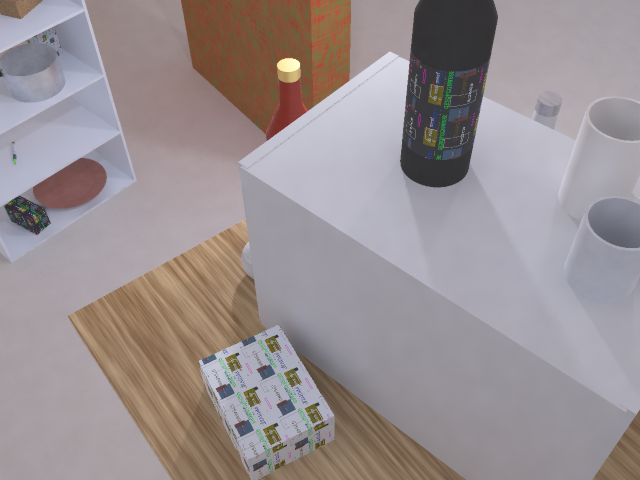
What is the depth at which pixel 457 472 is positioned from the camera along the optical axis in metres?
0.882

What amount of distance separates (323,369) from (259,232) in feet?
0.759

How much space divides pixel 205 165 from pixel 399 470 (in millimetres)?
1887

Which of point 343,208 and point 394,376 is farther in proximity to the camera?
point 394,376

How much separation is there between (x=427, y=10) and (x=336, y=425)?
536mm

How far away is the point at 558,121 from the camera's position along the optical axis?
2746 millimetres

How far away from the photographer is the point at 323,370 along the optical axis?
3.210 ft

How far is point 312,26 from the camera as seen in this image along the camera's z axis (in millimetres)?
2085

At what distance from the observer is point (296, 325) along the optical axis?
3.118 feet

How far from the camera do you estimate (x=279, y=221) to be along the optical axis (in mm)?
811

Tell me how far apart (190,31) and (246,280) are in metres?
2.003

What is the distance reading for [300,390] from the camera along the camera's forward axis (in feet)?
2.913

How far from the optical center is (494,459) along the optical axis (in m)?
0.799

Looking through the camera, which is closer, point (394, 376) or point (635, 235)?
point (635, 235)

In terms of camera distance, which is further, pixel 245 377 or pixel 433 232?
pixel 245 377

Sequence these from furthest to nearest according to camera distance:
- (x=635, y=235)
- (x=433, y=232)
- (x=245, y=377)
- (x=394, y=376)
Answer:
(x=245, y=377) → (x=394, y=376) → (x=433, y=232) → (x=635, y=235)

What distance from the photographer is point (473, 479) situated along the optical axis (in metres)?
0.864

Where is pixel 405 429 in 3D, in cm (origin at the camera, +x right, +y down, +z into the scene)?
(10.9, 24.1, 91.1)

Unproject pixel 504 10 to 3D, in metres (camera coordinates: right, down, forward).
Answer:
(0.839, -1.043, 3.257)

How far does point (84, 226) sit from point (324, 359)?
5.542 feet

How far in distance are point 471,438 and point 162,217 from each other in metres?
1.813

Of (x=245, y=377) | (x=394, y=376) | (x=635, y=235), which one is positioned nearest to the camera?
(x=635, y=235)

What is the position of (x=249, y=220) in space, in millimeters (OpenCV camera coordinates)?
(-85, -23, 861)
